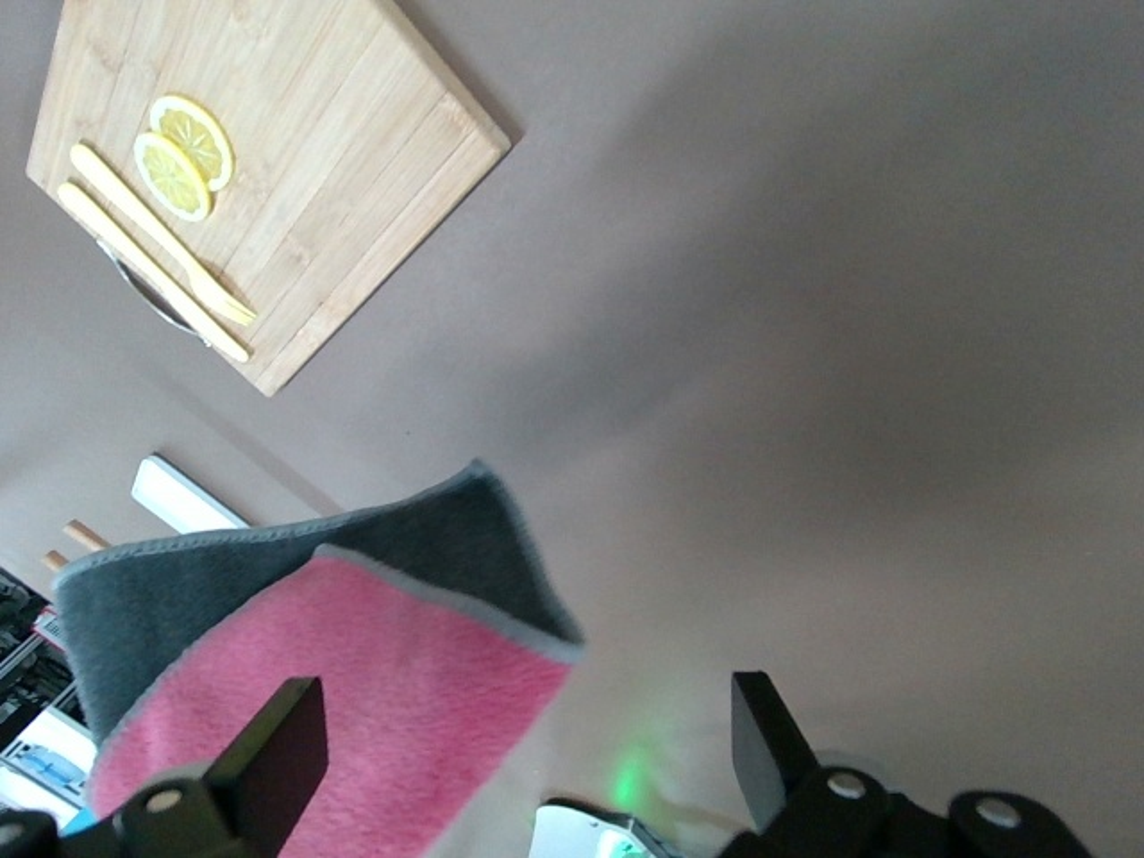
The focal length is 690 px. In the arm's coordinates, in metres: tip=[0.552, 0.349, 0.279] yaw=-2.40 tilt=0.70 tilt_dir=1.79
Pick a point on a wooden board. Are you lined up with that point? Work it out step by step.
Wooden board: pixel (360, 138)
Where the gripper would land if it went straight down: (752, 226)
Offset right in the image ≈ -0.223 m
Offset up in the image ≈ 0.024 m
Image right, in the arm's axes = (cos(yaw), sin(yaw)) = (cos(-2.40), sin(-2.40)) = (-0.737, -0.675)
Image up, in the arm's axes = (-sin(yaw), cos(yaw)) = (0.675, -0.737)
Move = offset right * image right + offset up * image up = -0.223 * (-0.737, -0.675) + 0.024 * (0.675, -0.737) = (0.181, 0.133) m
Goal = tip + move = (0.552, 0.349) + (0.181, 0.133) = (0.733, 0.482) m
Distance to move = sqrt(0.181^2 + 0.133^2) = 0.225 m
Lined up (within 0.02 m)? 0.225 >= 0.02, so no
